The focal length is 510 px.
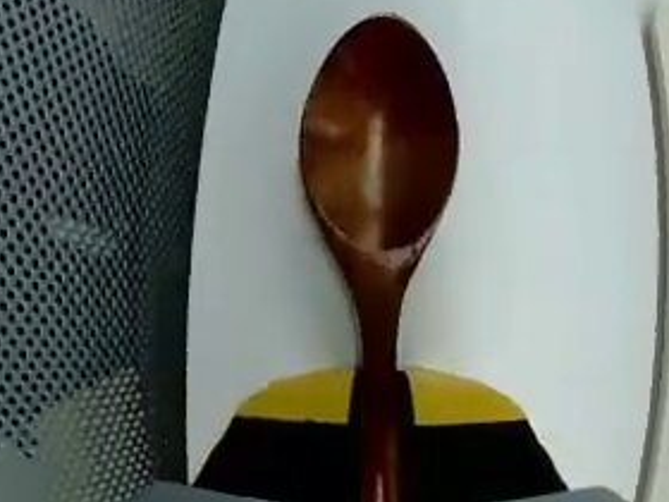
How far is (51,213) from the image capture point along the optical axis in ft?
0.391

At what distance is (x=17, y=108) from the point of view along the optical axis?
0.346 ft

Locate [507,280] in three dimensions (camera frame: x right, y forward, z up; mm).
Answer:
(46, 130, -9)

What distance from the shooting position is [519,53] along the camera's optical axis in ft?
0.434

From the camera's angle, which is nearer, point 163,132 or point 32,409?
point 32,409

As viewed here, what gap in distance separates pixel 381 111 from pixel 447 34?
1.45 inches

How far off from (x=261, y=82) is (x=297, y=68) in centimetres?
1.1

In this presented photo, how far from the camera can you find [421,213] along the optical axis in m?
0.121

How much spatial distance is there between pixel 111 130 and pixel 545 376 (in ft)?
0.459

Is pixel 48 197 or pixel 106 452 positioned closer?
pixel 48 197

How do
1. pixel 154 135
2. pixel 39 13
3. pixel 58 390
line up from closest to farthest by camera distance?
pixel 39 13, pixel 58 390, pixel 154 135

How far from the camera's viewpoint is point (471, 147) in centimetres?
13.2

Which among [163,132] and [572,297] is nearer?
[572,297]

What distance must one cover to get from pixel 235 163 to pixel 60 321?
6.8cm

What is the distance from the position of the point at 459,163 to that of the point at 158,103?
94mm

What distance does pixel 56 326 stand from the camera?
0.124 m

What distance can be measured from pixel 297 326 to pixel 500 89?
0.086 metres

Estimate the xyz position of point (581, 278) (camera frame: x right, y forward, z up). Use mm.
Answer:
(67, 128, -10)

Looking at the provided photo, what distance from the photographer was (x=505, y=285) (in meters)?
0.130

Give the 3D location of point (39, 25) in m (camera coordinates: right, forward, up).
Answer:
(-0.078, 0.106, 0.054)

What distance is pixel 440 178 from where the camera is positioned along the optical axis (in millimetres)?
121

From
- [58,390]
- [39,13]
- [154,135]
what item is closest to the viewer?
[39,13]

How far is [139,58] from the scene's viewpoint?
5.45 inches
